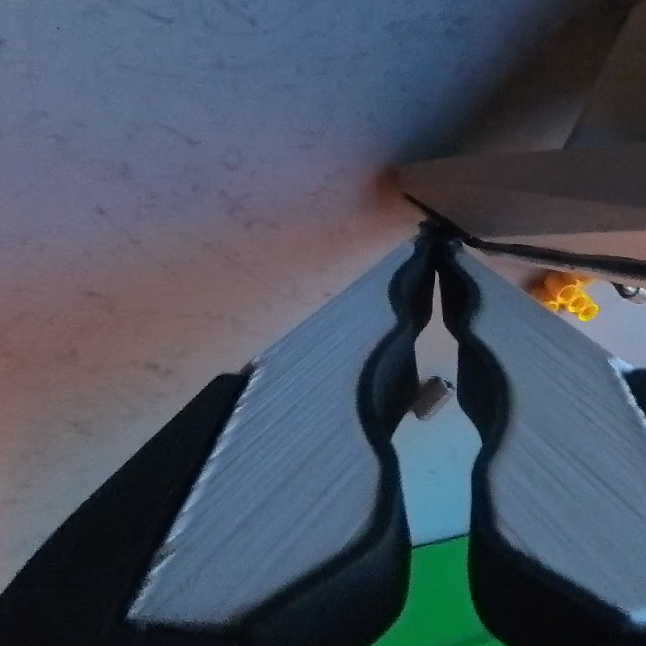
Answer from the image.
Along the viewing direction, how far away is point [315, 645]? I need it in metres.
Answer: Estimated at 0.070 m.
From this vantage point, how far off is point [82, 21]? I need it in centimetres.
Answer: 12.2 cm, roughly.
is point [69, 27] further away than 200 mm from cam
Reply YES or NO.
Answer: NO.
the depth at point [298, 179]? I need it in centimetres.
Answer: Roughly 15.3 cm from the viewpoint.
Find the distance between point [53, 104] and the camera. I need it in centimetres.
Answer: It's 13.0 cm away.
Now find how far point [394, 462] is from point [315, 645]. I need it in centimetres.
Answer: Close to 2.3 cm.
